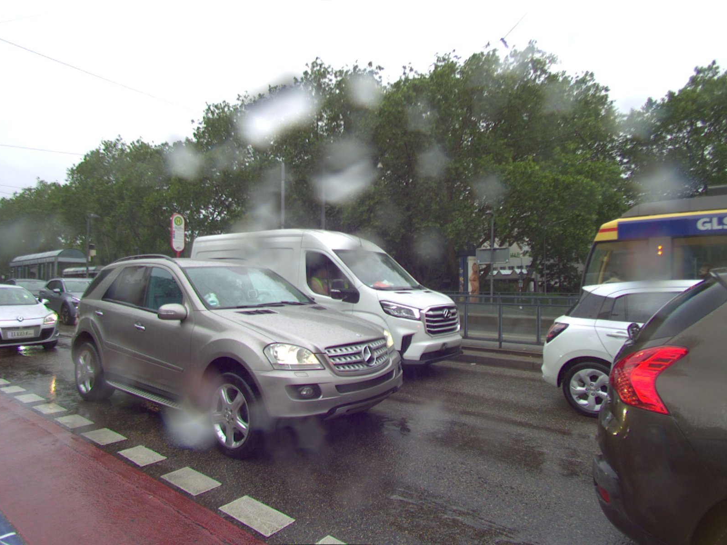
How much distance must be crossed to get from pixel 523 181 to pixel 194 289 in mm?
29270

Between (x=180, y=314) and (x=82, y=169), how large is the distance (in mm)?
66921

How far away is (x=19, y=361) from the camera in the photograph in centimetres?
849

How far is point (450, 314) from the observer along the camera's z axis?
286 inches

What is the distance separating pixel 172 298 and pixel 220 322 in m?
0.65

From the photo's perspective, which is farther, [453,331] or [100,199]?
[100,199]

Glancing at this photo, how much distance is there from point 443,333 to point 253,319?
12.4ft

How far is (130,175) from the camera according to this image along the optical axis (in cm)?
5089

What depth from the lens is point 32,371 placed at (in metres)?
8.84

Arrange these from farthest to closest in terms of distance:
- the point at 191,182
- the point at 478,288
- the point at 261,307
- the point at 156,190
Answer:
the point at 156,190 > the point at 191,182 > the point at 478,288 > the point at 261,307

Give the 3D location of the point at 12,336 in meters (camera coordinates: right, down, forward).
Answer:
(-7.03, 1.26, 8.58)

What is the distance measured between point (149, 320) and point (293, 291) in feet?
5.67

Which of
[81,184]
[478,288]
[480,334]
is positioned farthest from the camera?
[81,184]

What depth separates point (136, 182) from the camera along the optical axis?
163 ft

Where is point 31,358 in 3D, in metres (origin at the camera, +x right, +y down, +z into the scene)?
(-6.68, 1.68, 8.65)

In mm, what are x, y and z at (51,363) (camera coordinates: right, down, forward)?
(-5879, 1669, 8137)

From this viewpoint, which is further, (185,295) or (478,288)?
(478,288)

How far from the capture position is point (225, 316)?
393 cm

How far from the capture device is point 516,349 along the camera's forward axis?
8.70m

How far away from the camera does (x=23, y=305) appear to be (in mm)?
9021

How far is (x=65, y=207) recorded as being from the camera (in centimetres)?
5672

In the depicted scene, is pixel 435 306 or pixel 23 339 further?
pixel 23 339

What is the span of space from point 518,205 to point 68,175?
67.3m
